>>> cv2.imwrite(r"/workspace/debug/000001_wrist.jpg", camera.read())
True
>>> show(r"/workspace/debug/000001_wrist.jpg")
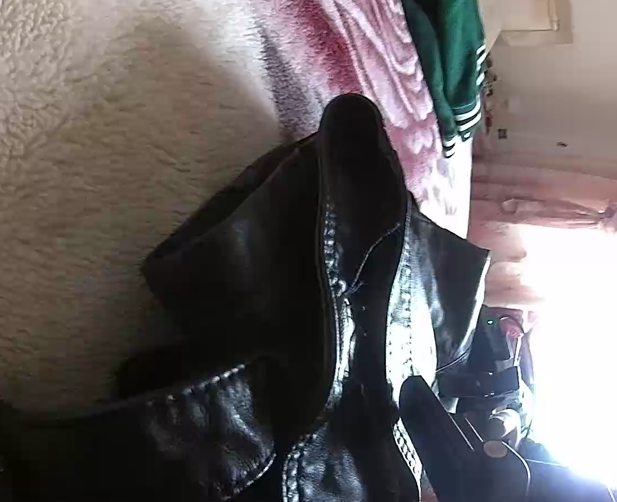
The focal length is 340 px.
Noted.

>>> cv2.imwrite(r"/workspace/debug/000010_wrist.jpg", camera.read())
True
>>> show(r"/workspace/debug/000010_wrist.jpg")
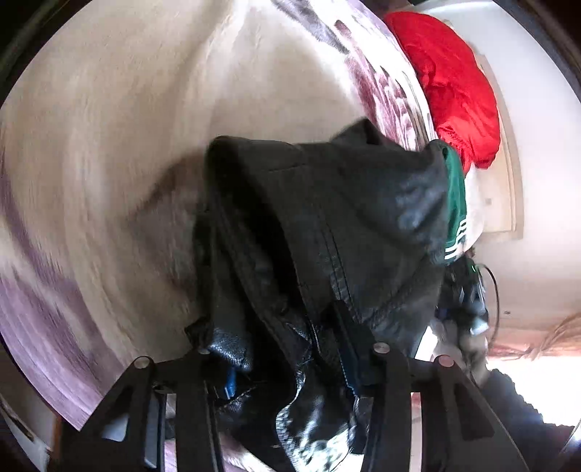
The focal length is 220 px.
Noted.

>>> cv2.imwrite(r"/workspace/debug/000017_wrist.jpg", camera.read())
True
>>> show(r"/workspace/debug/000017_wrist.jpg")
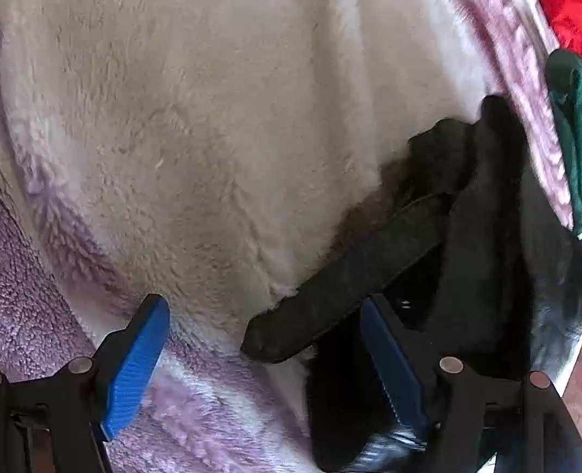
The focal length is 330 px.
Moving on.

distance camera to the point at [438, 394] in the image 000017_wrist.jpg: 7.3cm
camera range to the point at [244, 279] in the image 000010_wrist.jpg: 10.4cm
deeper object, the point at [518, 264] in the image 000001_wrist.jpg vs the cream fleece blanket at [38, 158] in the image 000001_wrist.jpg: the point at [518, 264] in the image 000001_wrist.jpg
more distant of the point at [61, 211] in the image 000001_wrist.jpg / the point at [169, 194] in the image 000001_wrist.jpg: the point at [169, 194] in the image 000001_wrist.jpg
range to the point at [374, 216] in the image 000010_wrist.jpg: 15.3cm
